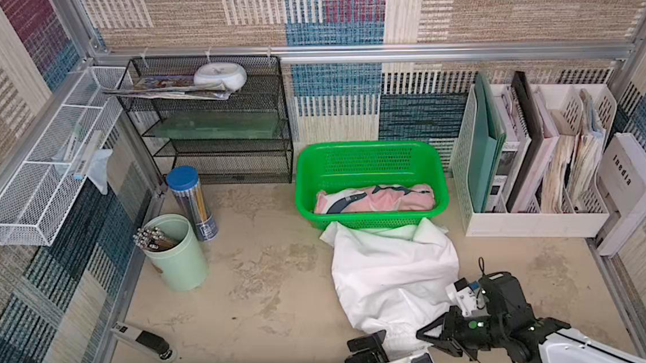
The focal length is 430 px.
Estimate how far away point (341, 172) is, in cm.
122.1
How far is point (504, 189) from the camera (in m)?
1.045
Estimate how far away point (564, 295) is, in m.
0.995
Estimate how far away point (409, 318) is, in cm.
86.1
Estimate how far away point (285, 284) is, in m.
1.018
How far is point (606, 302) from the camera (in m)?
0.985
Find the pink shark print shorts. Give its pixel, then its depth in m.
(384, 197), 1.072 m
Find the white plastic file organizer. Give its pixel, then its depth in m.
(555, 182), 1.011 m
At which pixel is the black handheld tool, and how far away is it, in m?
(157, 343), 0.872 m
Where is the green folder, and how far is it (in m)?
(487, 144), 0.878 m
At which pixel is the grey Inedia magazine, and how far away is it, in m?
(632, 182), 0.946 m
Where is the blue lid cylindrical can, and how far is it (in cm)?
(183, 181), 94.1 cm
